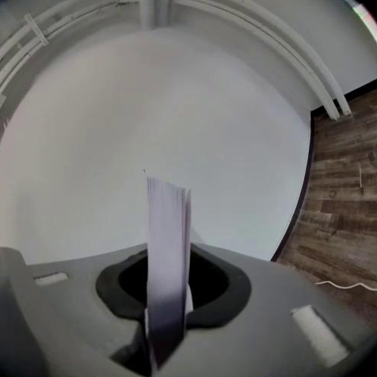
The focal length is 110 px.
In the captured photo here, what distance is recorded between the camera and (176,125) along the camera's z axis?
0.45 metres

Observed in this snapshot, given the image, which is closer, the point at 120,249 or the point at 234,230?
the point at 120,249

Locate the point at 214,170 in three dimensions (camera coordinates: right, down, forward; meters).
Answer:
(0.115, -0.078, 0.500)

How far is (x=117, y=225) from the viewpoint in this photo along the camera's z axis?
407mm

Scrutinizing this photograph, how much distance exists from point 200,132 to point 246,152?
252 mm

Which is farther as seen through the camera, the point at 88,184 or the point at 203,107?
the point at 203,107

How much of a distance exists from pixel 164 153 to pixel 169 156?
0.02 m

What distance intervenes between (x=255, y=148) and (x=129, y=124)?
62.2cm

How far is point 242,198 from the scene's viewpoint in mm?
543

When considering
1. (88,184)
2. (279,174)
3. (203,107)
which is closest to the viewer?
(88,184)

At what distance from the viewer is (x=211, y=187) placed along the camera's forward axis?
498mm

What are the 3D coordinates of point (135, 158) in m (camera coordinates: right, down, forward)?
(-0.212, -0.121, 0.419)

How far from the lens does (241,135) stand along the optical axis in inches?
20.82

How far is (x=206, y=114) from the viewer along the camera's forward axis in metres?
0.48

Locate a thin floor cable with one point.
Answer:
(358, 284)

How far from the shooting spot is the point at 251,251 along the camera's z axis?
0.58 m

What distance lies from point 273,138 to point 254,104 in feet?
0.74

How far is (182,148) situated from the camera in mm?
463
